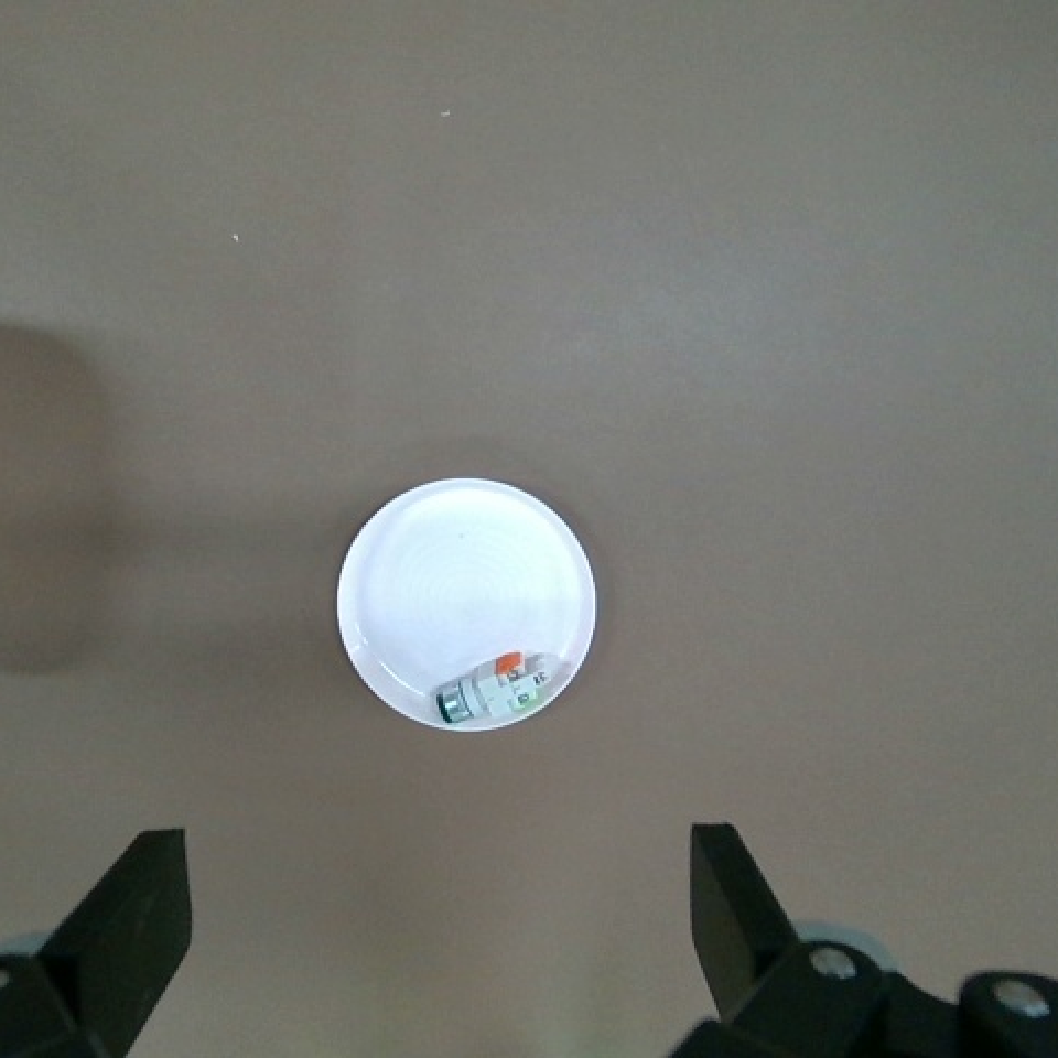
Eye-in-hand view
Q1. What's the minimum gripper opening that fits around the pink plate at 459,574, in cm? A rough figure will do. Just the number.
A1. 18

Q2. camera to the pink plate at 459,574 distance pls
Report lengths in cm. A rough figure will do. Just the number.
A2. 62

